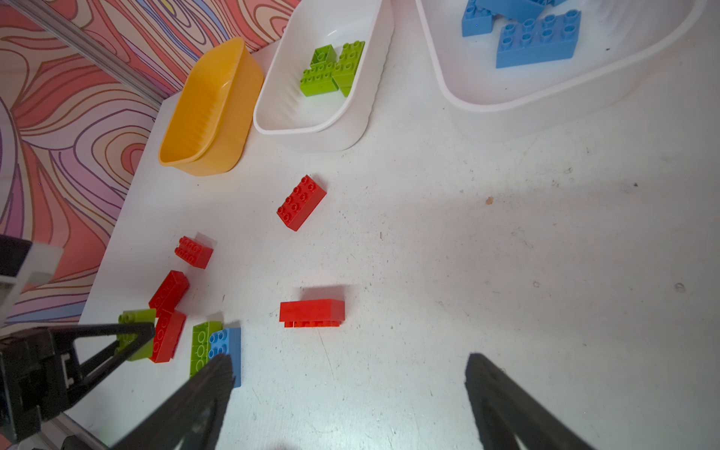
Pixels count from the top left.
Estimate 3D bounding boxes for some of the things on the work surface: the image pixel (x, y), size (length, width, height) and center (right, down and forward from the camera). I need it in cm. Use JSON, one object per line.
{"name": "red toy brick", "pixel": [327, 312], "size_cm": [6.4, 2.3, 3.2], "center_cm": [-4.8, 8.9, 26.7]}
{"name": "red toy brick", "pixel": [304, 198], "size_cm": [6.2, 3.2, 2.4], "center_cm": [-7.5, -2.6, 32.8]}

